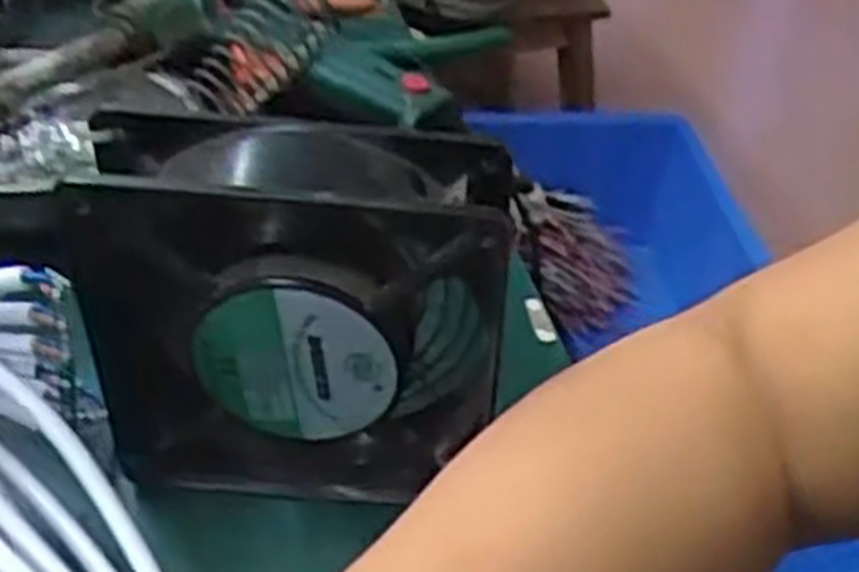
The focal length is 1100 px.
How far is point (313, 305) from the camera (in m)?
0.315
